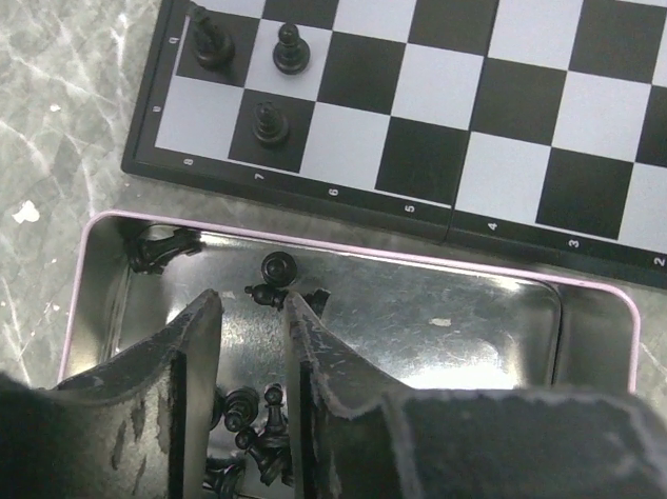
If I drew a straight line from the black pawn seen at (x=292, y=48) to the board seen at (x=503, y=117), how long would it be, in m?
0.090 m
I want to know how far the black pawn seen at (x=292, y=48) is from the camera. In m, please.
0.181 m
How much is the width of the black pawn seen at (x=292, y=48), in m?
0.014 m
